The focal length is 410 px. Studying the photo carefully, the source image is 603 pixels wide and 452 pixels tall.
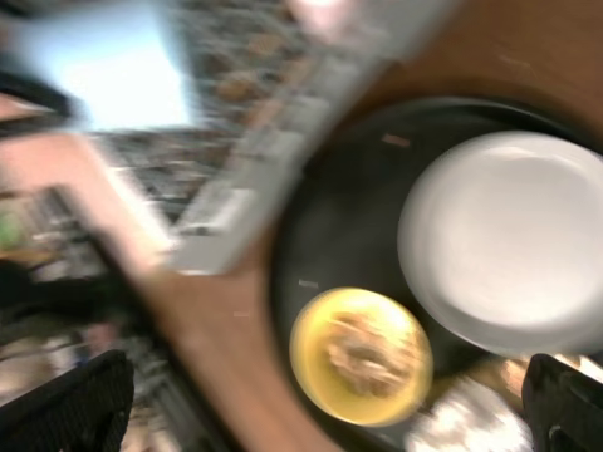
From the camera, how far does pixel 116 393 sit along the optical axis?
91mm

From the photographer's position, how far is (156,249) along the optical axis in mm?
537

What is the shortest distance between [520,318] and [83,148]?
60.1cm

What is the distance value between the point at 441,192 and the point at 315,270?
15.2cm

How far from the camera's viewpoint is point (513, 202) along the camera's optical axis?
351 millimetres

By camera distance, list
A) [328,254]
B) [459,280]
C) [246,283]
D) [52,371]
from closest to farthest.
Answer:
[459,280] → [328,254] → [246,283] → [52,371]

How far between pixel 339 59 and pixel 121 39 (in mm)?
212

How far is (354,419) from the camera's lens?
364mm

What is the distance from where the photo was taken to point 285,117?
1.229 feet

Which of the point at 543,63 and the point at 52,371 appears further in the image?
the point at 52,371

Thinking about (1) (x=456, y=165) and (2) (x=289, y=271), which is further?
(2) (x=289, y=271)

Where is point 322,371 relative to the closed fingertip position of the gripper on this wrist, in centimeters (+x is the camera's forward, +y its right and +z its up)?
(30.4, 1.5, -10.8)

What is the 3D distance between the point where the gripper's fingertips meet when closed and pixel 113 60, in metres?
0.187

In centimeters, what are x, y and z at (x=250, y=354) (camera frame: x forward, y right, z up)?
(46.9, -5.7, -14.7)

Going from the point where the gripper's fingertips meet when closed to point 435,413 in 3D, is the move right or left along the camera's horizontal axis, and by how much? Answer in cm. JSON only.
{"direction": "right", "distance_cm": 11.0}

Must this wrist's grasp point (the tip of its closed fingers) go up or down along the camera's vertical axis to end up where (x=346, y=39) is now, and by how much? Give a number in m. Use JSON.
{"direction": "up", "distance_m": 0.198}

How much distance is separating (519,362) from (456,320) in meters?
0.060

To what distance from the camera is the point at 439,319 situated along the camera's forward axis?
35.9cm

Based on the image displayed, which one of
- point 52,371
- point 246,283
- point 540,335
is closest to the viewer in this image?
point 540,335

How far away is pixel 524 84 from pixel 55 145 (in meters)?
0.635

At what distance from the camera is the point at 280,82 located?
447 mm

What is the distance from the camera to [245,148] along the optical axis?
364mm

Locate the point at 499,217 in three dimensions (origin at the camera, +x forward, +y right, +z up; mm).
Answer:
(356, 178, 7)

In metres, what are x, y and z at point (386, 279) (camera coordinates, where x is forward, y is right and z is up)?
(0.401, 0.085, -0.053)

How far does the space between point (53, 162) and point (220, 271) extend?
0.346 metres

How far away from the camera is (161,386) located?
50.0 cm

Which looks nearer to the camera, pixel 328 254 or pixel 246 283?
pixel 328 254
